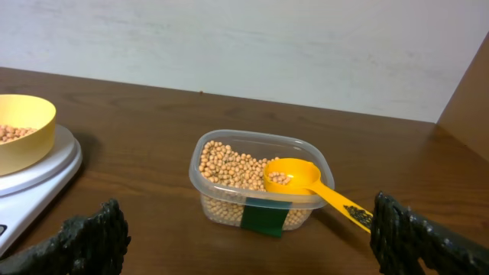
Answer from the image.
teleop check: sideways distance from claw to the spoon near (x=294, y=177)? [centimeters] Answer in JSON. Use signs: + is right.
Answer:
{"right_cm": 6.4}
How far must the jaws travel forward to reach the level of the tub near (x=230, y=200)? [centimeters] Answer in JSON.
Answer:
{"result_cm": 12.0}
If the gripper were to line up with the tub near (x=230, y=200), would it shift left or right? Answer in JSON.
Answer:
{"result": "left"}
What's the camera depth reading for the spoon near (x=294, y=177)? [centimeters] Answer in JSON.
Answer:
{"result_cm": 30.7}
